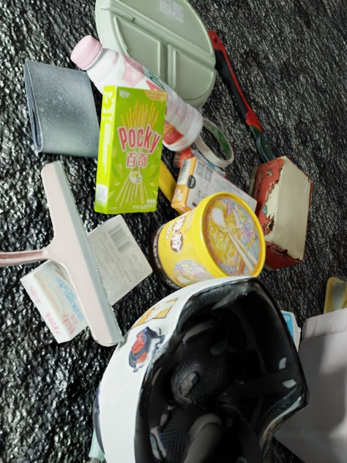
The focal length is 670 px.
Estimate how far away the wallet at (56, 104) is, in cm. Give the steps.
Edge pixels: (56, 66), (69, 155)
True span ≈ 11.2 cm
Span in pixels = √((69 - 56)² + (155 - 66)²) = 90 px
Depth = focal length · true span / span in pixels = 670 · 11.2 / 90 = 83.4 cm
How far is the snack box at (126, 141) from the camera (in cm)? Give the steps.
Edge pixels: (133, 88), (122, 214)
True span ≈ 15.8 cm
Span in pixels = √((133 - 122)² + (214 - 88)²) = 126 px
Depth = focal length · true span / span in pixels = 670 · 15.8 / 126 = 84.0 cm
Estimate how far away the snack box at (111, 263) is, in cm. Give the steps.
Edge pixels: (39, 313), (139, 246)
True span ≈ 14.0 cm
Span in pixels = √((139 - 39)² + (313 - 246)²) = 120 px
Depth = focal length · true span / span in pixels = 670 · 14.0 / 120 = 78.2 cm
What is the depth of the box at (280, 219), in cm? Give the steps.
Edge pixels: (273, 158), (296, 264)
True span ≈ 17.0 cm
Span in pixels = √((296 - 273)² + (264 - 158)²) = 108 px
Depth = focal length · true span / span in pixels = 670 · 17.0 / 108 = 105.5 cm
